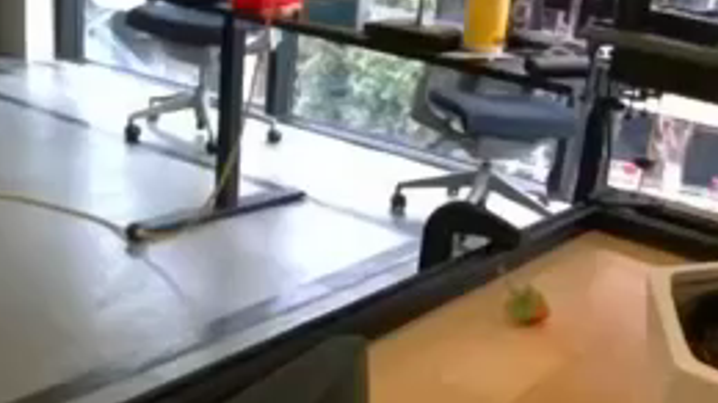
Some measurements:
Query: Distance from camera to the surface at (100,302) minus distance to the surface at (31,376): what is it? Measure in m.
Result: 0.39 m.
Query: Tell me if the surface at (390,31) is nearer to the camera than 3 m. (Y/N)
Result: Y.
Query: Compare the surface at (584,222) with the surface at (280,106): which one is closer to the camera?
Result: The surface at (584,222).
Query: depth from camera for the surface at (553,59)
Measure in m.
Result: 2.27 m.
